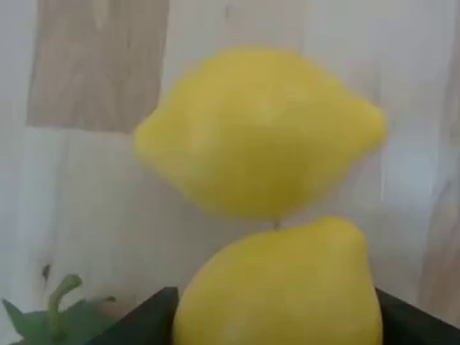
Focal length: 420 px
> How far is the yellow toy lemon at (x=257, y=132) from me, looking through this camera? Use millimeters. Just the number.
92
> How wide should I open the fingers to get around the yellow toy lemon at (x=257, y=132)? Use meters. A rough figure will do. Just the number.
0.04
